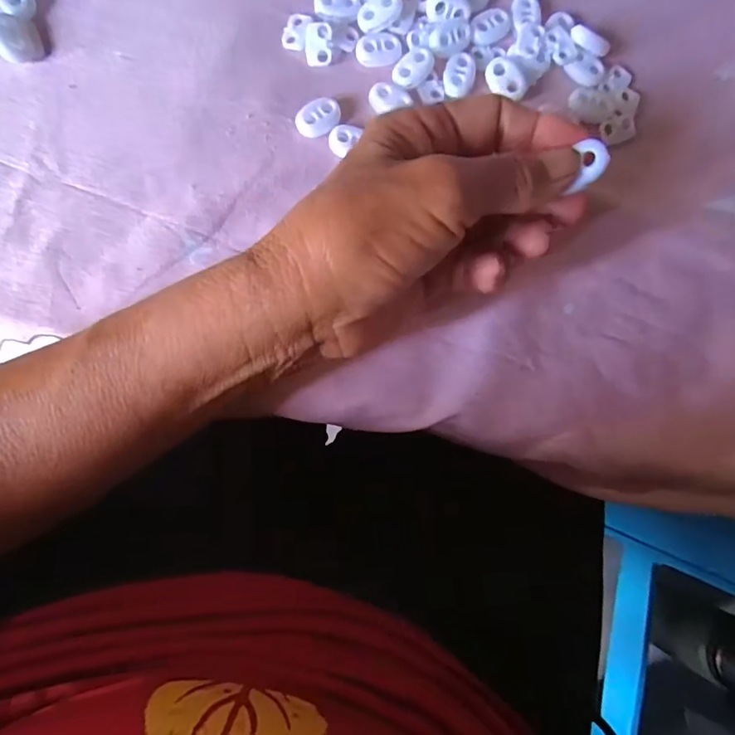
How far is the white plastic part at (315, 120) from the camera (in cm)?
24.0
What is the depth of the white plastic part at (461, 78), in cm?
24.9
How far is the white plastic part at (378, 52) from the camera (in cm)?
24.7
